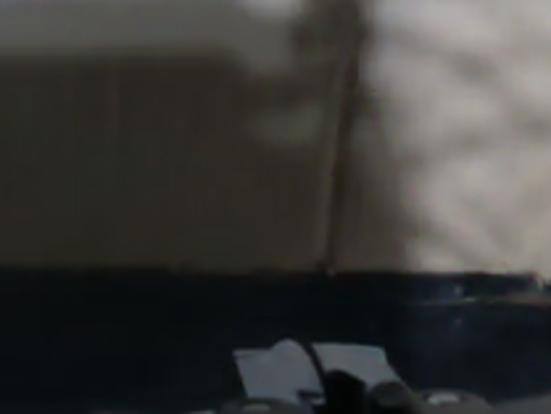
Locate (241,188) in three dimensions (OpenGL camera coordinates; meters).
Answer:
(-0.012, 0.006, -0.424)

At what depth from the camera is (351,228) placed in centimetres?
43.9

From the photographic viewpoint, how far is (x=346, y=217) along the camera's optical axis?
1.432 ft

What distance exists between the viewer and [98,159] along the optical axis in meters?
0.409

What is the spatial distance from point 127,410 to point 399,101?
14.9 cm

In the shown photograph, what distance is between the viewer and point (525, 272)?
0.459m

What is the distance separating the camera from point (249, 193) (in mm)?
426

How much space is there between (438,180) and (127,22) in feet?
0.414

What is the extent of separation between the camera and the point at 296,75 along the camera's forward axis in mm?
415

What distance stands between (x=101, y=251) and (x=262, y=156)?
0.066m

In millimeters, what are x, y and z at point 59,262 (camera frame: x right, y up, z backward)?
(-76, -20, -419)

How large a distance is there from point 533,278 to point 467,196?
0.139 feet

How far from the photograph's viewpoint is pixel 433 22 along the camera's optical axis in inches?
16.53

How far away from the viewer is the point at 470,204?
44.5 centimetres

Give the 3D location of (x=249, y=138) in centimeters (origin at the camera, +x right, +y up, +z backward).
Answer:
(-0.9, 2.4, -41.9)

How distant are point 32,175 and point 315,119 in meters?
0.100

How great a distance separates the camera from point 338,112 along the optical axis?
0.423 metres

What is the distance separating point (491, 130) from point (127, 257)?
0.447 feet
